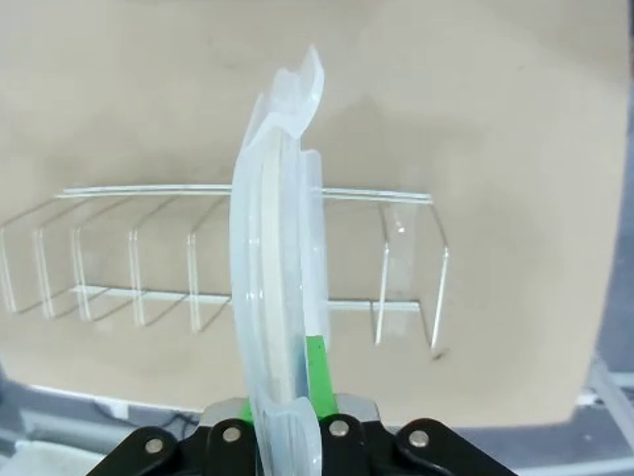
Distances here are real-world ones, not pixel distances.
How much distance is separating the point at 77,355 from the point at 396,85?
37.7 centimetres

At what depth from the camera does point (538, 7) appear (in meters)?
0.302

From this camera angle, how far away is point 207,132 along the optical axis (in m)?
0.351

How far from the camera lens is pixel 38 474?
54.08 inches

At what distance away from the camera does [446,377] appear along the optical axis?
38.9 centimetres

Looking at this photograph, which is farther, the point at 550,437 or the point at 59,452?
the point at 59,452

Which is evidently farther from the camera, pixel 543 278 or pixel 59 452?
pixel 59 452

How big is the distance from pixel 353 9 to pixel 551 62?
0.493 ft

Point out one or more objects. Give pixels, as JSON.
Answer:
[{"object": "wire rack", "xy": [194, 264]}, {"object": "clear plastic lid", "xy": [277, 272]}]

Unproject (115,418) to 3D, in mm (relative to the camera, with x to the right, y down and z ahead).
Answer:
(-715, 633, 1516)

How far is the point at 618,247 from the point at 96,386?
1368mm

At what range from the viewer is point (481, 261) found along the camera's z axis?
35.9 cm

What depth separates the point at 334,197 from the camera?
1.148ft

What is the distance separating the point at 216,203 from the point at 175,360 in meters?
0.151

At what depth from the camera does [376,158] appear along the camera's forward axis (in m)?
0.346

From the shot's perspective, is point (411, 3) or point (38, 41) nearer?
point (411, 3)

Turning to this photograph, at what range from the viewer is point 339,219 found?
359mm

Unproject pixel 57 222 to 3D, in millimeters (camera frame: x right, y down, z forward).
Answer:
(-229, -17, 383)
